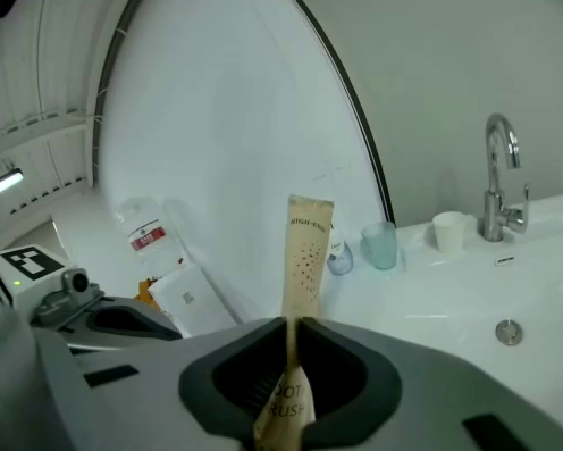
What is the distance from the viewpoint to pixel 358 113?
0.47 meters

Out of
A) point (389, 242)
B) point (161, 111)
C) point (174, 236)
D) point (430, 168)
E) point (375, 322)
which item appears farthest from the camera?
point (174, 236)

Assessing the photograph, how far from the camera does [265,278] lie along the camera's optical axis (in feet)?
2.46

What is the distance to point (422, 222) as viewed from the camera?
479 mm

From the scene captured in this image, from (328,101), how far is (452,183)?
1.494 ft

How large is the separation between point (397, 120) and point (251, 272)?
81.7 centimetres

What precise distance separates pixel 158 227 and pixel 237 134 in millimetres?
702

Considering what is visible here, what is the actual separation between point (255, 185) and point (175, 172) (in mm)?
516

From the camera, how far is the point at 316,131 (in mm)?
411

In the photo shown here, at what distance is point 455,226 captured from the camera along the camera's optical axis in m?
0.25

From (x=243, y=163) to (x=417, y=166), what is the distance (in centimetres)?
56.7

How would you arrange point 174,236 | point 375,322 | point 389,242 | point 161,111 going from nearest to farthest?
point 375,322 < point 389,242 < point 161,111 < point 174,236

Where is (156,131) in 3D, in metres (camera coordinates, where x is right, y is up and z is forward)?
(-0.675, 0.506, 0.763)

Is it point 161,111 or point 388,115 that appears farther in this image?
point 161,111

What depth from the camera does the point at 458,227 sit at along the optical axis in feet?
0.80

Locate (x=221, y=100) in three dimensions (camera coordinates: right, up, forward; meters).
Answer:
(-0.208, 0.424, 0.508)

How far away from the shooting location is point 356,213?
17.32 inches

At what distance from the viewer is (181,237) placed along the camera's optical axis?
1013mm

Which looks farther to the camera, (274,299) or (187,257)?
(187,257)

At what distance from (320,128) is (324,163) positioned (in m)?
0.09

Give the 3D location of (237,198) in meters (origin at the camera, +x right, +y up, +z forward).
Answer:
(-0.164, 0.103, 0.638)

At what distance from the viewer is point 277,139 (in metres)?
0.47

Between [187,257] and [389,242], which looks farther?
[187,257]
